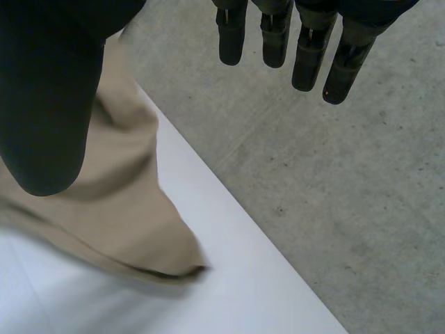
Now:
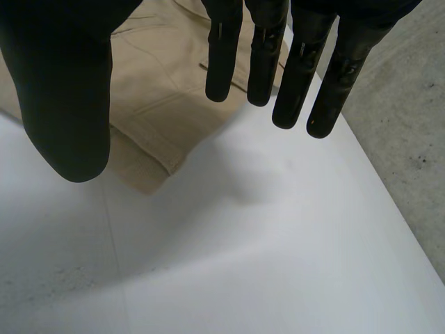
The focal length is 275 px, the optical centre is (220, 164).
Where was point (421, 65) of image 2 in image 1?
[262, 146]
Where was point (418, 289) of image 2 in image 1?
[290, 308]
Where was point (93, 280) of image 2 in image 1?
out of view
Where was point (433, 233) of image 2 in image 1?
[298, 258]
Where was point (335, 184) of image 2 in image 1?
[220, 262]
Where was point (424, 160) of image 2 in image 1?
[281, 209]
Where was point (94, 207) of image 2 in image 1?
out of view
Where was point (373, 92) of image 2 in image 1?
[239, 166]
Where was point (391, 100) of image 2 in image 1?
[251, 171]
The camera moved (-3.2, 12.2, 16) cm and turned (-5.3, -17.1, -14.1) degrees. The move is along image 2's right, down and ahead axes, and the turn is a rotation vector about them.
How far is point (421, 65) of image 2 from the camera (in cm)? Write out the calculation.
Same point in image 1: (262, 146)
Lens distortion: small
Without the rotation = (262, 146) rotated by (5.3, 17.1, 14.1) degrees = (360, 140)
Shift in y = 140 − 65 = 75 px
Pixels from centre = 140 − 164 = -24 px
Depth = (focal length × move down − pixels from centre × move ahead) / shift = (275 × 12.2 − (-24) × 16) / 75 = (3355 − (-384)) / 75 = 3739 / 75 = 49.9 cm
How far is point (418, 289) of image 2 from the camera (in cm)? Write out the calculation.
Same point in image 1: (290, 308)
Lens distortion: small
Without the rotation = (290, 308) rotated by (5.3, 17.1, 14.1) degrees = (342, 314)
Shift in x = 342 − 418 = -76 px
Pixels from centre = 342 − 220 = 122 px
Depth = (focal length × move right − pixels from centre × move ahead) / shift = (275 × (-3.2) − 122 × 16) / (-76) = (-880 − 1952) / (-76) = -2832 / (-76) = 37.3 cm
